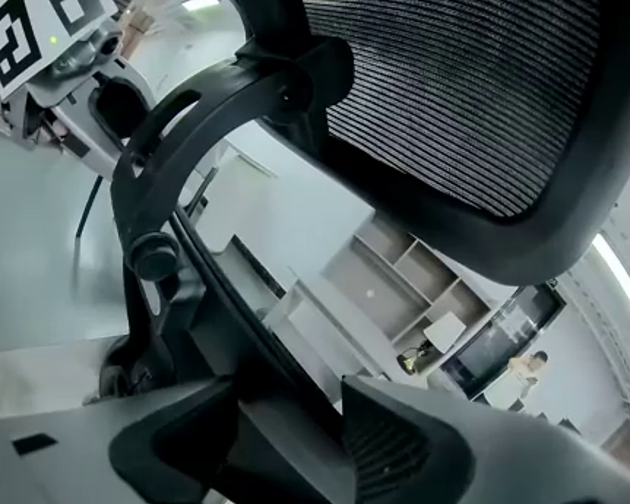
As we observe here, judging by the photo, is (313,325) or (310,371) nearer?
(310,371)

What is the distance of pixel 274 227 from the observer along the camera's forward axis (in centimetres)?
170.7

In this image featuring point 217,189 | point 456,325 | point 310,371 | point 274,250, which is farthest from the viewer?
point 274,250

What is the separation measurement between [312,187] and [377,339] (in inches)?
43.44

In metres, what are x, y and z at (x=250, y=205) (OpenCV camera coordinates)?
(-0.468, -0.352, 1.576)

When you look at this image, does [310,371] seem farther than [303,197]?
No

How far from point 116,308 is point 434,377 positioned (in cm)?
409.1

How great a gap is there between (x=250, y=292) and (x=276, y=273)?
0.254 meters

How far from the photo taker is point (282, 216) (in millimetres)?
1677

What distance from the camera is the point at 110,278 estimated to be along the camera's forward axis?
76.3 centimetres

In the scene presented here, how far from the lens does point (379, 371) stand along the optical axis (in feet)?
3.074

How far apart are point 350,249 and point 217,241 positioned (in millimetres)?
966

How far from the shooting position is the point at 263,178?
151.0 centimetres

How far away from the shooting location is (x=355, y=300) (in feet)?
4.678

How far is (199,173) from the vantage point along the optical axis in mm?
1113

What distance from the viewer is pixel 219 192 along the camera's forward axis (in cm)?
145.7

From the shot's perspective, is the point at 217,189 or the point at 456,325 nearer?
the point at 456,325

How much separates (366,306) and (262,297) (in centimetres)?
75.3

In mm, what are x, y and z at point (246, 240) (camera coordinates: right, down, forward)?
(-578, -104, 1808)

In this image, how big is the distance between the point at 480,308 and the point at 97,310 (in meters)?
1.865

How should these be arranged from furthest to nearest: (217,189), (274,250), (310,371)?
(274,250), (217,189), (310,371)

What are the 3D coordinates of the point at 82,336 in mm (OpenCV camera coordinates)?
(-821, 291, 498)

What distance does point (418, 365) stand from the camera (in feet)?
3.597
